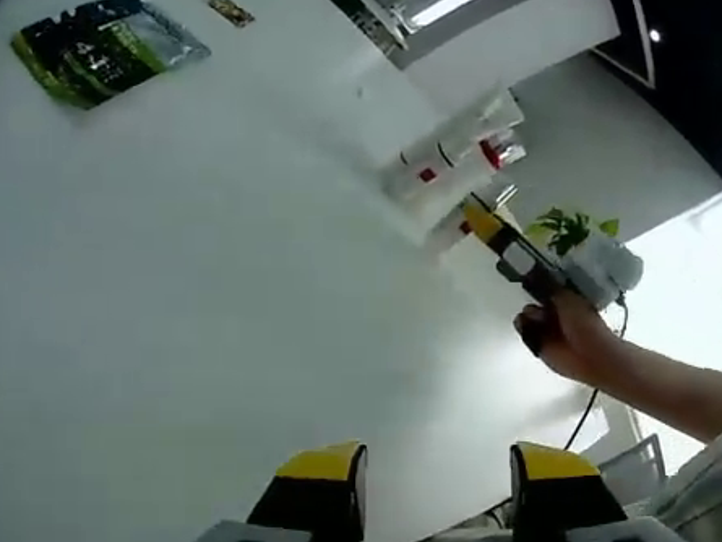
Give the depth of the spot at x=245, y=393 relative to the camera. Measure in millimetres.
Depth: 148 millimetres.
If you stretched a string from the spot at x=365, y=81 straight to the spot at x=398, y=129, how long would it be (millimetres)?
About 121 millimetres apart.
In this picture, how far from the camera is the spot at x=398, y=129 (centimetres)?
Estimated at 59.3 centimetres.
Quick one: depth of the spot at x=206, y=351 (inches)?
Its depth is about 5.7 inches.
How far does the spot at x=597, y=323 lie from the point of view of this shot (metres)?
Maybe 0.280 metres.
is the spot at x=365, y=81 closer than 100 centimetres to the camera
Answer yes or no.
Yes.
